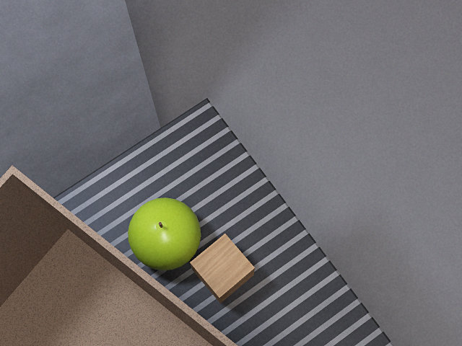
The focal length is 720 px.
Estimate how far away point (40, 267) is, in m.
0.632
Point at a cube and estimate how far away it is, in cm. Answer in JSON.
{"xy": [222, 268], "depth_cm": 59.5}
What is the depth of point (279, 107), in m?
1.369
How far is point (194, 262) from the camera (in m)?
0.597
